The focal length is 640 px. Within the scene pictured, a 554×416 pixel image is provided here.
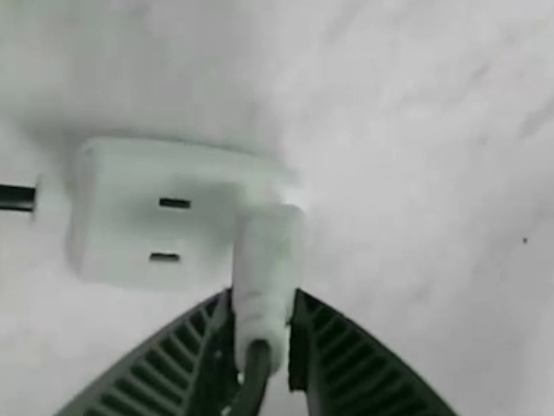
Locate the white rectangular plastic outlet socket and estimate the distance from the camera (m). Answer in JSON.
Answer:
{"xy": [140, 214], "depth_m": 0.157}

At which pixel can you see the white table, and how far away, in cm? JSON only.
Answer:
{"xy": [515, 135], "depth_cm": 17.4}

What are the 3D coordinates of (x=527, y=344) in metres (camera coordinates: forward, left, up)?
(0.198, -0.078, -0.042)

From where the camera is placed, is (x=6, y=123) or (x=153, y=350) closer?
(x=153, y=350)

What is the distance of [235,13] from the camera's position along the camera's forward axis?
14.8cm

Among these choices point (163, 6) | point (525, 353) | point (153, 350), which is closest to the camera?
point (153, 350)

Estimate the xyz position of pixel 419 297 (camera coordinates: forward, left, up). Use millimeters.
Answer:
(185, -41, -26)

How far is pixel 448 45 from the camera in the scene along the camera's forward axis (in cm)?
16.2

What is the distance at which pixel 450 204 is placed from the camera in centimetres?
17.6

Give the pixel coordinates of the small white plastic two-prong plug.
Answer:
(267,251)

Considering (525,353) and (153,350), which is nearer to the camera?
(153,350)

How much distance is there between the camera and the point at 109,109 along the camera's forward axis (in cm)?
15.0

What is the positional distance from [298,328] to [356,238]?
62 mm

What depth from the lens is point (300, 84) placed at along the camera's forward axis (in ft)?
0.52

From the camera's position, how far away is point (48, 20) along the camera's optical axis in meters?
0.14

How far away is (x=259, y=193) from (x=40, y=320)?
2.52 inches

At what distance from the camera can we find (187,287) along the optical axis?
0.549 feet

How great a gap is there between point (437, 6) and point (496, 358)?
10.8 centimetres

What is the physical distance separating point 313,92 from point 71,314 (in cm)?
8.3

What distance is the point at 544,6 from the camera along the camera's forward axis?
0.16 meters
